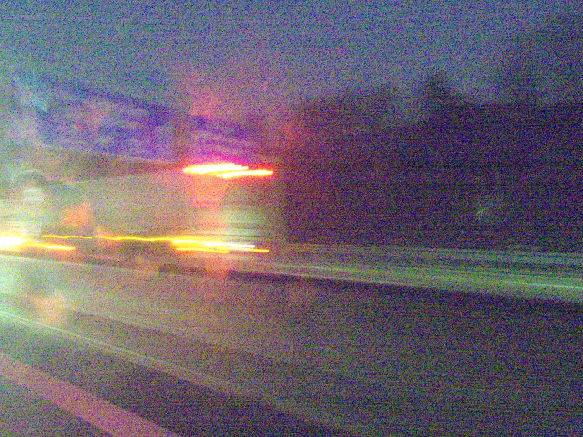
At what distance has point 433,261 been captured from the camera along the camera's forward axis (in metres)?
28.1

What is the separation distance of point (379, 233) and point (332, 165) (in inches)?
647

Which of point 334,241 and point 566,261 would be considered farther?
point 334,241

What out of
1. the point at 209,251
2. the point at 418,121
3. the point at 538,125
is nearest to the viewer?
the point at 209,251

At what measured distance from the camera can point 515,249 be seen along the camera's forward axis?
88.9 ft

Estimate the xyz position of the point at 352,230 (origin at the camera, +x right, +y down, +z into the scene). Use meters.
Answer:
(4.55, 0.90, 35.13)

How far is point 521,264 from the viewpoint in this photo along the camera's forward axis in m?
23.5

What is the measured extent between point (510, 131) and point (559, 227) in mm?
10566

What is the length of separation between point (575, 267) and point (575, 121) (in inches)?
720

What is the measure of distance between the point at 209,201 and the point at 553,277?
16782 mm

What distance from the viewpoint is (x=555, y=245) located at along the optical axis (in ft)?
85.6

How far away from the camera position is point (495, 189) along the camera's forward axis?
32884 mm

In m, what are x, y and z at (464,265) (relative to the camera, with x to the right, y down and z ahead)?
(9.04, 2.41, 25.24)

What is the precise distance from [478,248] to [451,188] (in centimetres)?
828

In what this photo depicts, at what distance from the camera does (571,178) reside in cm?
3115

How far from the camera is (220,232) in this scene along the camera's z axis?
1572 cm

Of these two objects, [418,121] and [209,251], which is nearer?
[209,251]

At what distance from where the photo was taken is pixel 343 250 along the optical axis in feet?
95.4

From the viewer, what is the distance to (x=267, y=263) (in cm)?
1500

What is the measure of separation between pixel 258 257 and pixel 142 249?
535 centimetres

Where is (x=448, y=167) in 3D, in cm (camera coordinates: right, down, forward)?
(1262, -402, 3865)

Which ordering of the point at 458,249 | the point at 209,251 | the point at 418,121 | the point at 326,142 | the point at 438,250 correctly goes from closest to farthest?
the point at 209,251 < the point at 438,250 < the point at 458,249 < the point at 418,121 < the point at 326,142
